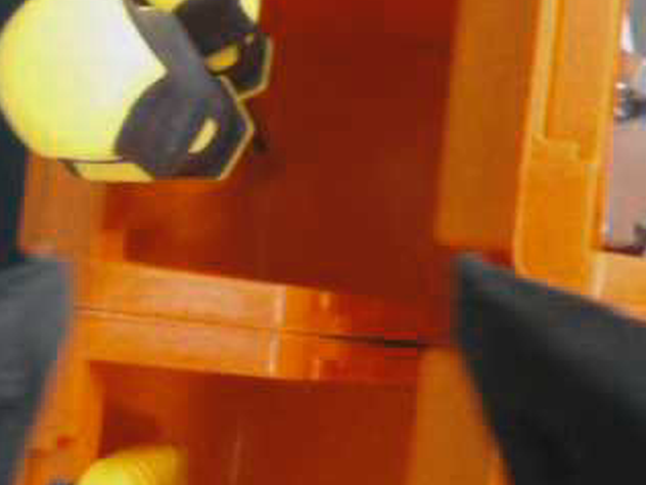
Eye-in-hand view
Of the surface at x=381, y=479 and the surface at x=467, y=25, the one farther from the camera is the surface at x=381, y=479.
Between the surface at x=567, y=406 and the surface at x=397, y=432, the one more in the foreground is the surface at x=567, y=406.
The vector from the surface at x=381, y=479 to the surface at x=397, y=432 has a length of 1.5 centimetres.
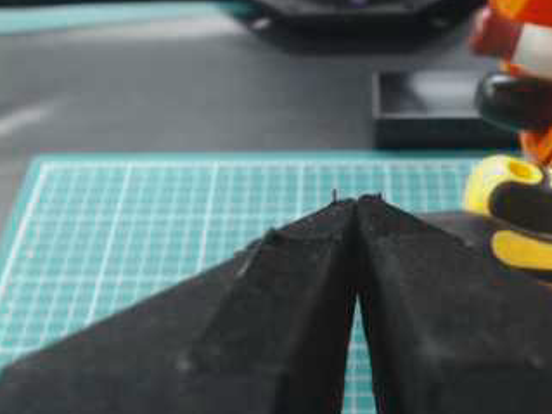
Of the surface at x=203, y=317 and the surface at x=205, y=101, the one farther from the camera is the surface at x=205, y=101.
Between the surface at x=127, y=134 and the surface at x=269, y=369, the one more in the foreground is the surface at x=269, y=369.
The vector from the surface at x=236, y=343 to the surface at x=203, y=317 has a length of 0.7 centimetres.
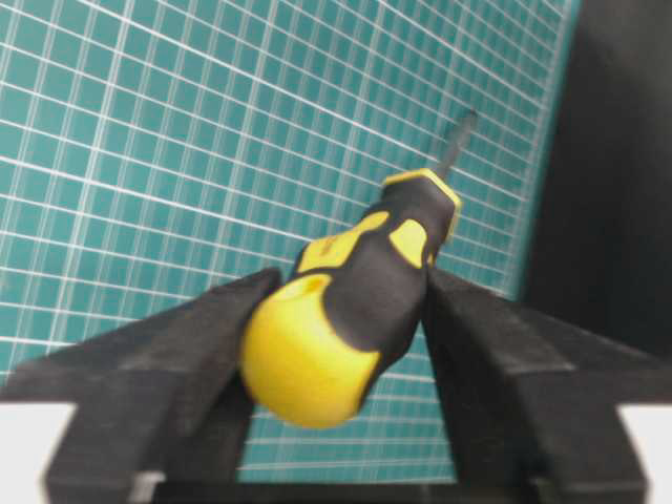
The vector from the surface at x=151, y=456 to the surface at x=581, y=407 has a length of 5.0 centimetres.
